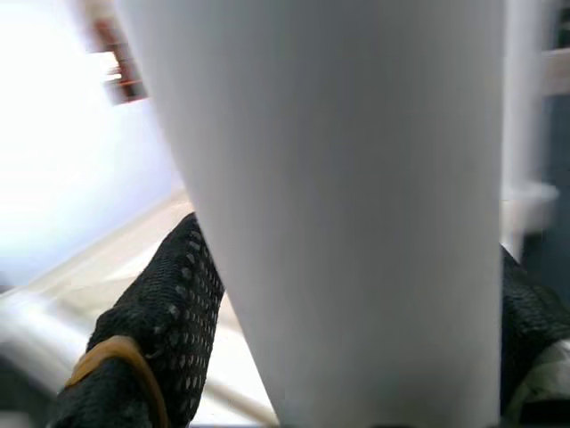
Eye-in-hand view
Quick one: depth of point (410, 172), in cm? 4.7 centimeters.
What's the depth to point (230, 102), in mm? 47 millimeters.
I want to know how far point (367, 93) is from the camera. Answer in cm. 4.3 centimeters.
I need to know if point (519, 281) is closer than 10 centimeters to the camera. Yes.
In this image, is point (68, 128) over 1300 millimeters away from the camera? No.
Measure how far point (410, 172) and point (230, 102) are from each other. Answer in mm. 25 millimeters.
